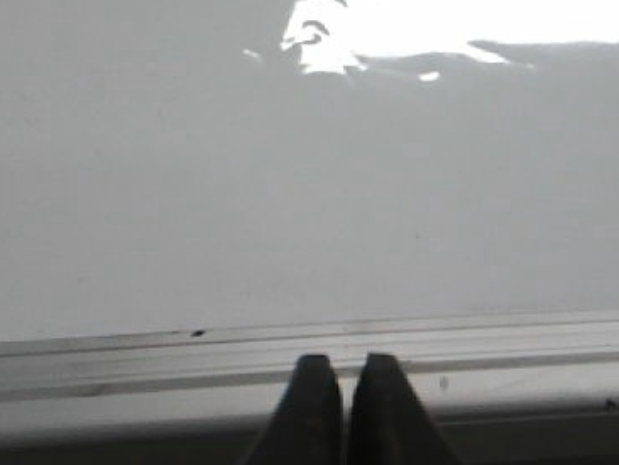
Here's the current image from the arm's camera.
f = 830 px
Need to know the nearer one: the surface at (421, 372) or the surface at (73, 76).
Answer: the surface at (421, 372)
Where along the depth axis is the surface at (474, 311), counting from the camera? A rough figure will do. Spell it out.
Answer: seven inches
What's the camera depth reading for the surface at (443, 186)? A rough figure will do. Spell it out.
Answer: eight inches
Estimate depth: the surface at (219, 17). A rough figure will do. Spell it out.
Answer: eight inches
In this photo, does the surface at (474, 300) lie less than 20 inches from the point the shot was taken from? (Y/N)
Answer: Y
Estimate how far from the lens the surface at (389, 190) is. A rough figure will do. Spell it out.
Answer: eight inches
